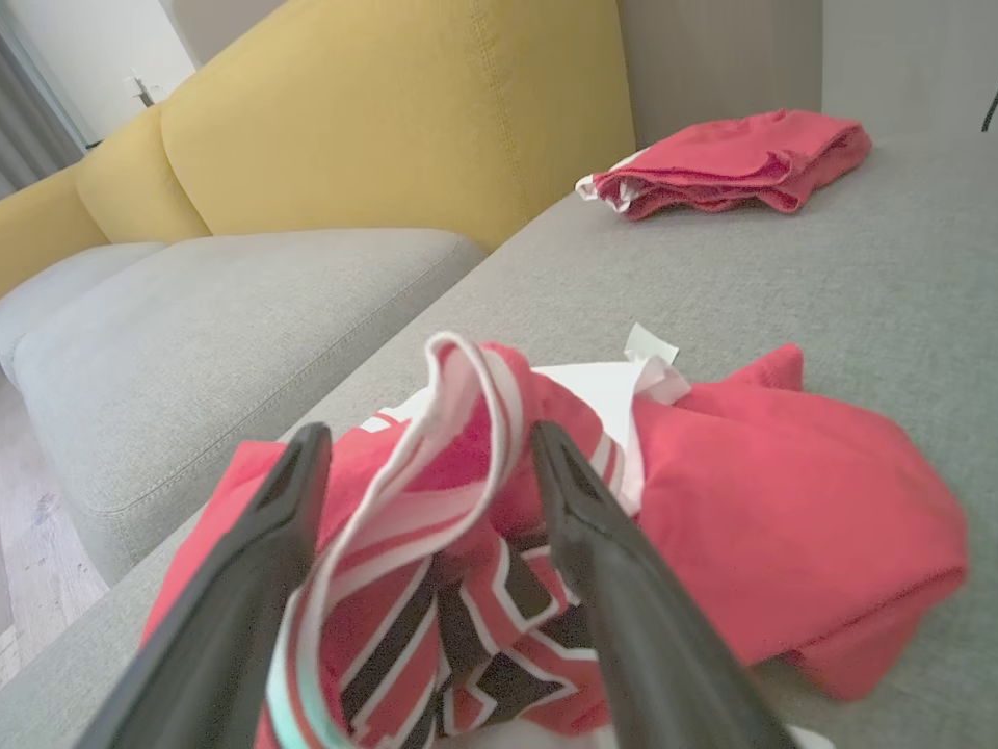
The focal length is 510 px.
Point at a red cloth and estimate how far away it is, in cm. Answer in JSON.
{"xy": [764, 157], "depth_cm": 31.6}
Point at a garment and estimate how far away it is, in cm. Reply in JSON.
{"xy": [800, 518], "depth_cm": 13.4}
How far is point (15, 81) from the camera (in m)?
2.565
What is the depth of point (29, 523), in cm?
118.4
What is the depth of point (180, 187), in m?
1.377
